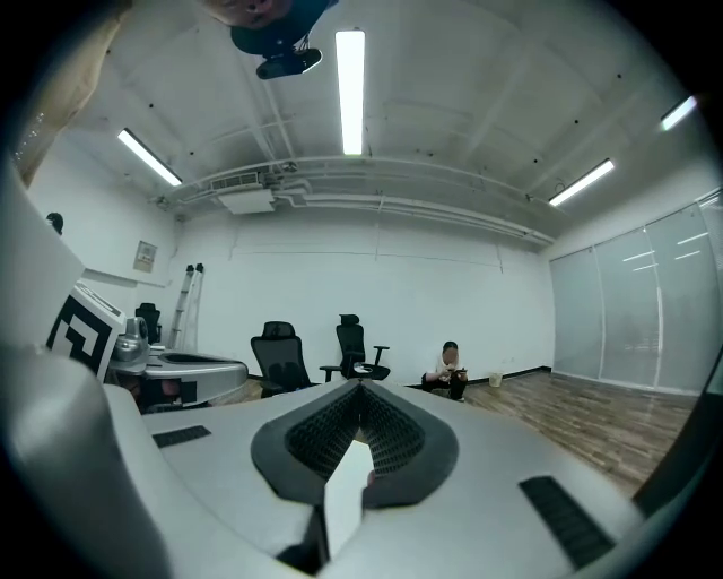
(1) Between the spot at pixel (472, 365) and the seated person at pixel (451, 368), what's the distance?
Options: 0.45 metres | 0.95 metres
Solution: 0.95 metres
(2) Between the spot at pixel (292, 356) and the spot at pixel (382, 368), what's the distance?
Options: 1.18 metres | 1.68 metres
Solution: 1.18 metres
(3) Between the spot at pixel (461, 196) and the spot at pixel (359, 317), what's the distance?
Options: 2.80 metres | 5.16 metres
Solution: 2.80 metres
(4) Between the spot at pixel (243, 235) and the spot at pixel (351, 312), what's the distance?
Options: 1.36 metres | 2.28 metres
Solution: 2.28 metres
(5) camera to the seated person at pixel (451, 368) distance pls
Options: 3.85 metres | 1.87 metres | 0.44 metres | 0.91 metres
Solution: 1.87 metres
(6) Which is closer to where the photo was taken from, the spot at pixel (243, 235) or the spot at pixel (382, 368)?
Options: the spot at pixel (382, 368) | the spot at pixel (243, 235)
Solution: the spot at pixel (382, 368)
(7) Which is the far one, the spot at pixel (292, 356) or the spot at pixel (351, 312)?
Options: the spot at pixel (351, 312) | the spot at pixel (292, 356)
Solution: the spot at pixel (351, 312)
